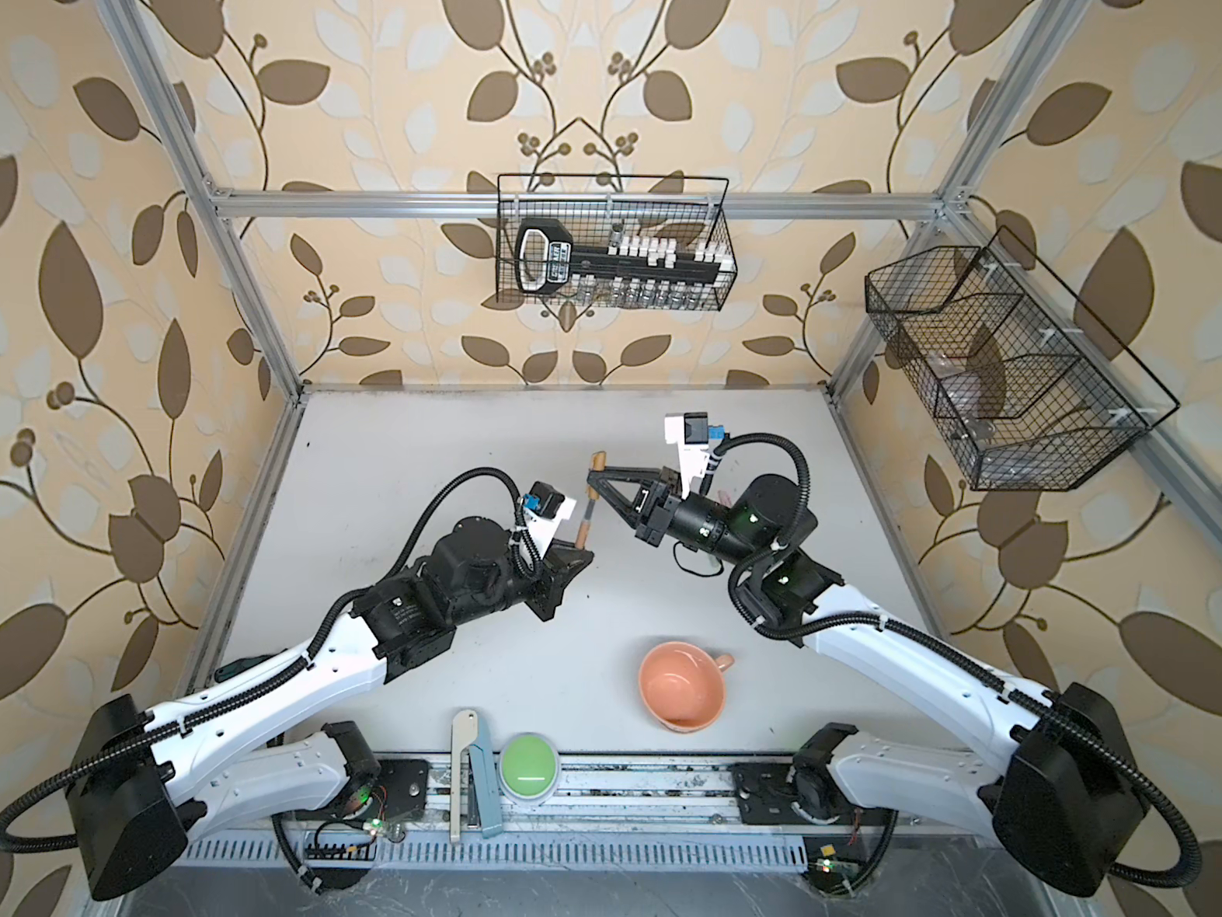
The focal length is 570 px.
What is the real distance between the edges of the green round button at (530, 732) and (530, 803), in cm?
8.5
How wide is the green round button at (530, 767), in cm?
8.2
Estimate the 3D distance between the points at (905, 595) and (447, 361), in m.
0.936
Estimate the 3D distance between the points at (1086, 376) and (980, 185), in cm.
38.5
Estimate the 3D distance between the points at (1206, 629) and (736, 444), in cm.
51.2
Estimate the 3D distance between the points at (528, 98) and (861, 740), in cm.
92.6
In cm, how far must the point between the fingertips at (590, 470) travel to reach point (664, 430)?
10.1
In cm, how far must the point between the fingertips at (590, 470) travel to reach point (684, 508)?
11.5
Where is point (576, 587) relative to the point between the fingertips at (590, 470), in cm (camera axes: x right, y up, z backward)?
-1.4, -14.2, -2.6
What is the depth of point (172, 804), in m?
0.412
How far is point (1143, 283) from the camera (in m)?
0.639
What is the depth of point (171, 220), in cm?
87.6
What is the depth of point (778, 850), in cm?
71.4
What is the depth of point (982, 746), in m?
0.445
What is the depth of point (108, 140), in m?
0.749
